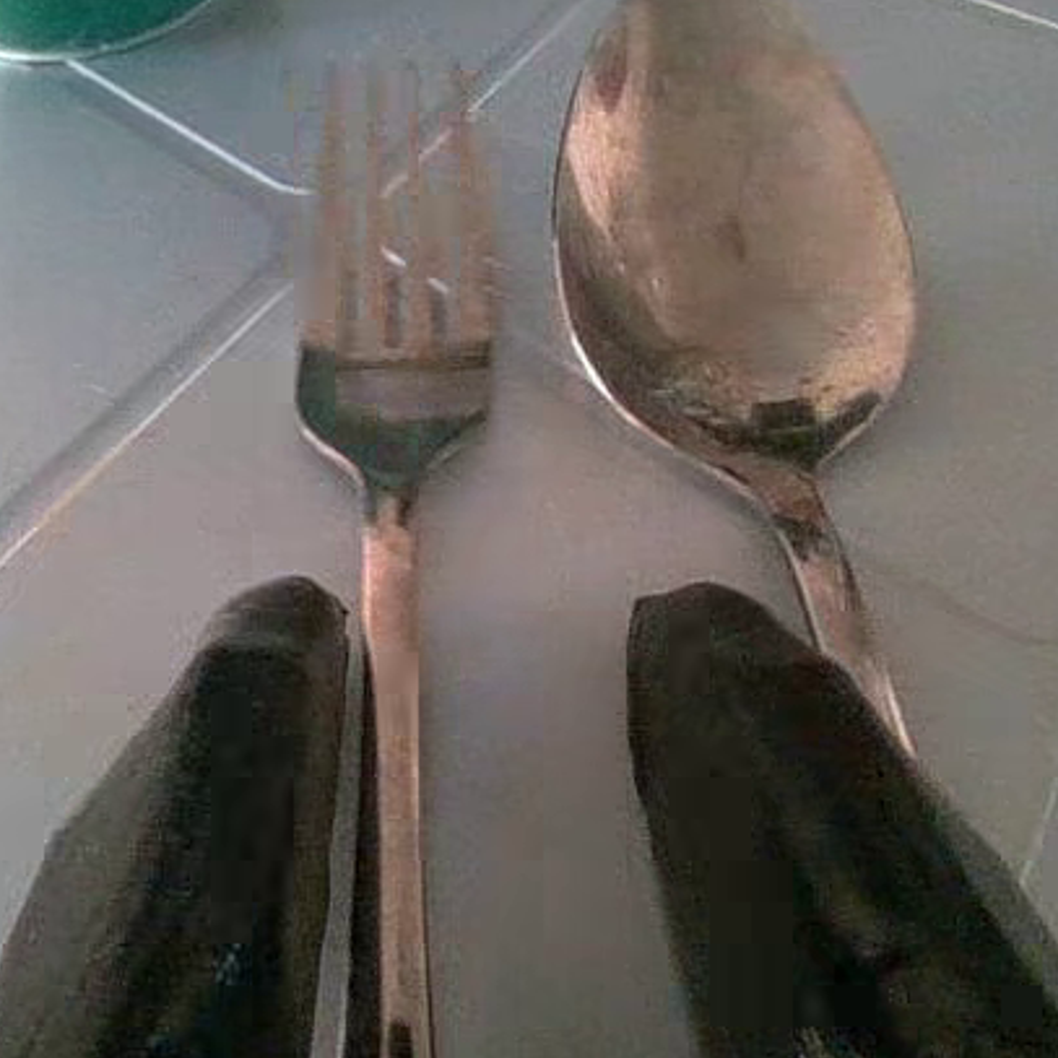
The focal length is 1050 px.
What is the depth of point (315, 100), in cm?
16.3
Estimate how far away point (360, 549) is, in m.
0.114
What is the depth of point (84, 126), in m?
0.163
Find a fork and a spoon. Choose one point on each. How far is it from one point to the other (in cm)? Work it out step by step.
Fork: at (396, 347), depth: about 12.9 cm
Spoon: at (731, 237), depth: about 11.9 cm
Offset in the image plane: about 3.9 cm
Depth offset = 12.9 - 11.9 = 1.0 cm
Distance = sqrt(offset in the image plane^2 + depth offset^2) = sqrt(3.9^2 + 1.0^2) = 4.0 cm
